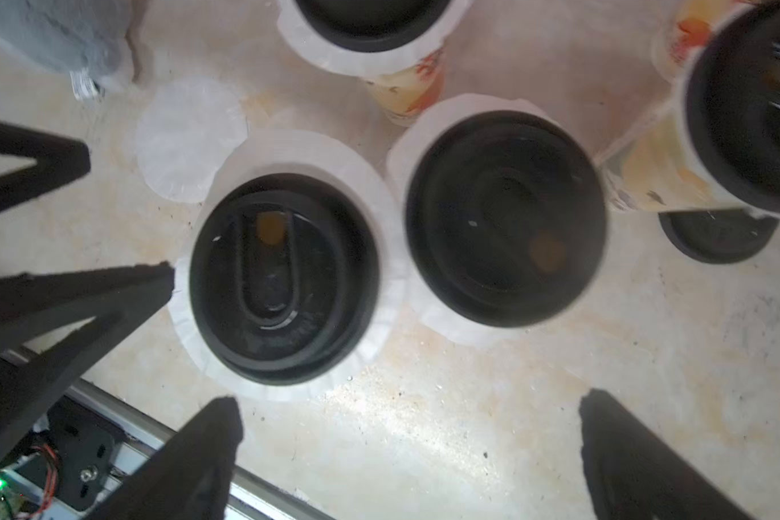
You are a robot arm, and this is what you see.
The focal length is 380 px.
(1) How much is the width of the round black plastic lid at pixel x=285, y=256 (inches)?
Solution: 3.3 inches.
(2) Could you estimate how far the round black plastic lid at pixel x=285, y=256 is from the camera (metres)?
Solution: 0.168 metres.
